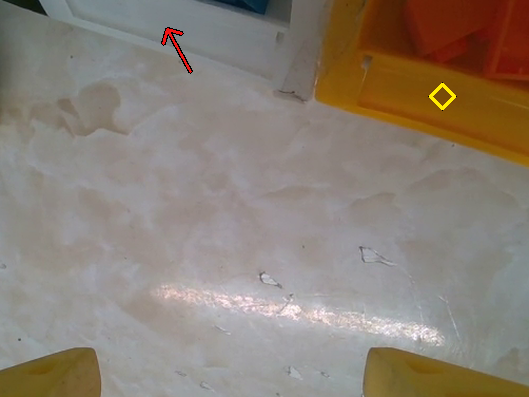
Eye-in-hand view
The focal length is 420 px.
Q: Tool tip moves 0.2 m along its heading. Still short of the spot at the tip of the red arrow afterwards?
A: no
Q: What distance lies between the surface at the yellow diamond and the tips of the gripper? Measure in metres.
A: 0.105 m
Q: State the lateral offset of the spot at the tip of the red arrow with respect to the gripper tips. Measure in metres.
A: 0.024 m left
